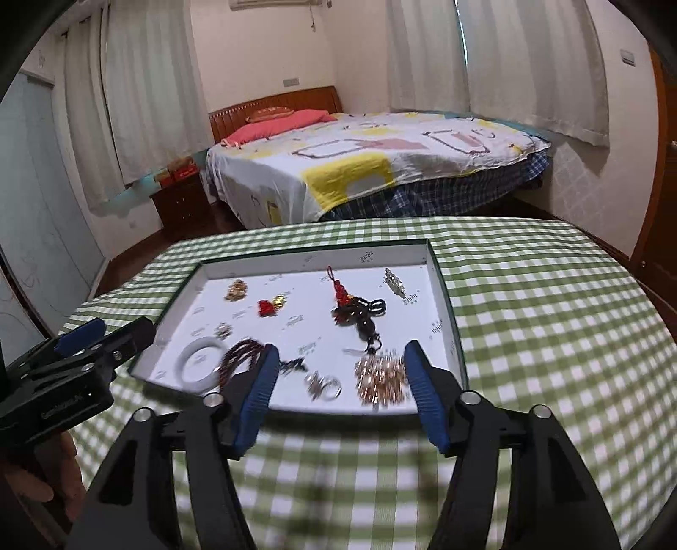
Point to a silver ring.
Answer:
(325, 386)

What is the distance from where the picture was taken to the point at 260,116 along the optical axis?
178.6cm

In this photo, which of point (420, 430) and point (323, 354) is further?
point (323, 354)

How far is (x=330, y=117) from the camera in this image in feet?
6.200

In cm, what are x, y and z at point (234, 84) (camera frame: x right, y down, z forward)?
(-102.1, -187.0, 175.1)

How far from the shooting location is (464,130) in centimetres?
90.3

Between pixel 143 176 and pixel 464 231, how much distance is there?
240.4 centimetres

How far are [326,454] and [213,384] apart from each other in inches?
5.07

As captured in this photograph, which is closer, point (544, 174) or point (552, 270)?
point (552, 270)

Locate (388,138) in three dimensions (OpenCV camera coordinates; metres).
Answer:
(0.153, -0.483, 0.759)

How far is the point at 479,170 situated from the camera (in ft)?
2.391

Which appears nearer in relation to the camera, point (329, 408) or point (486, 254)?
point (329, 408)

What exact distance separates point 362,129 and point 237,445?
3.967 ft

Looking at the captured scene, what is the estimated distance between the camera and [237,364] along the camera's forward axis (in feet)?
0.757

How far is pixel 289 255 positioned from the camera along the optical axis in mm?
331

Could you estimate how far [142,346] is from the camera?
0.117m

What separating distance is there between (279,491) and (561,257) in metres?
0.436

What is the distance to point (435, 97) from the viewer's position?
4.478 ft
